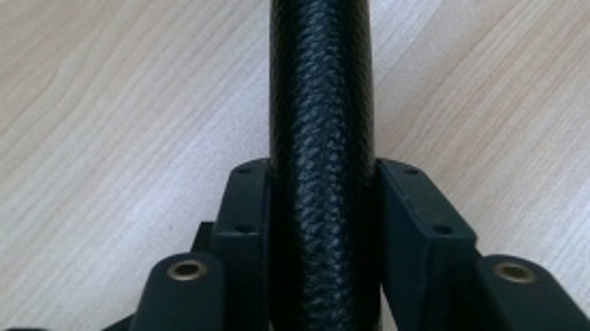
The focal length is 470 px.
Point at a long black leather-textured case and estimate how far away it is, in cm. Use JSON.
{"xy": [323, 73], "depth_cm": 10.3}
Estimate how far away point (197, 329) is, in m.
0.060
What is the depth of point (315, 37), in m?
0.107
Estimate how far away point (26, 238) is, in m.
0.191
